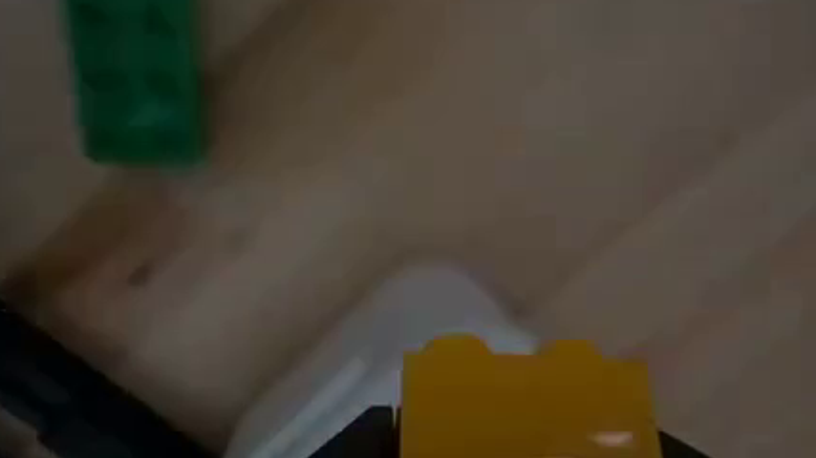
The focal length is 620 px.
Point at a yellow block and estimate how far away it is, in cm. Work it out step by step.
Position in the image: (530, 434)
Edge pixels: (402, 444), (658, 444)
Size in the image = 658 − 402 = 256 px
Real size ≈ 3.1 cm
Distance = focal length × real size / size in the image = 620 × 3.1 / 256 = 7.5 cm
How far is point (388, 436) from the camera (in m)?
0.088
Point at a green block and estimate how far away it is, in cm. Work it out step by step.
Position in the image: (130, 10)
Edge pixels: (74, 72), (197, 64)
Size in the image = √((197 − 74)² + (72 − 64)²) = 123 px
Real size ≈ 3.3 cm
Distance = focal length × real size / size in the image = 620 × 3.3 / 123 = 16.6 cm
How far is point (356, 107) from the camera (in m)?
0.206
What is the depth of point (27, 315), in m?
0.218
